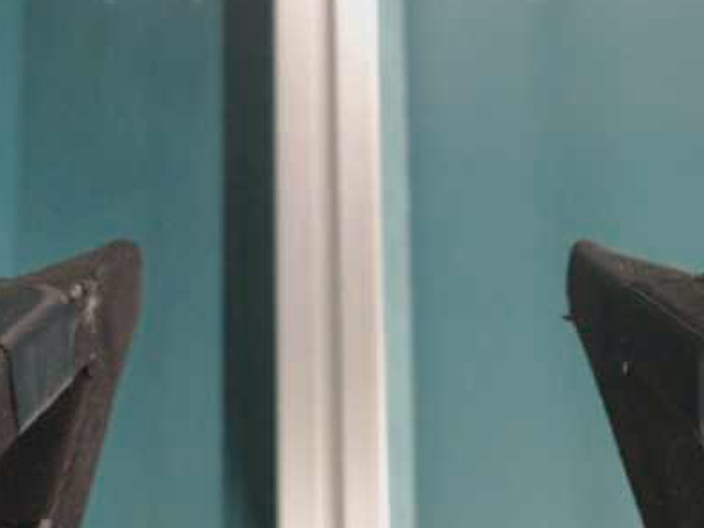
1. Depth estimate for the rail seen at x=332, y=238, please. (Unit: metres)
0.374
2. what is distance of the surface at x=429, y=473 to the camera
(Unit: metres)
0.360
3. Depth of the surface at x=151, y=147 from the viewer? (Unit: metres)
0.376
4. At what distance from the camera does the surface at x=101, y=102 appear? (Unit: metres)
0.378
5. Give the 3D distance separating the surface at x=151, y=147 and the rail seen at x=332, y=238. (Unit: metres)
0.067
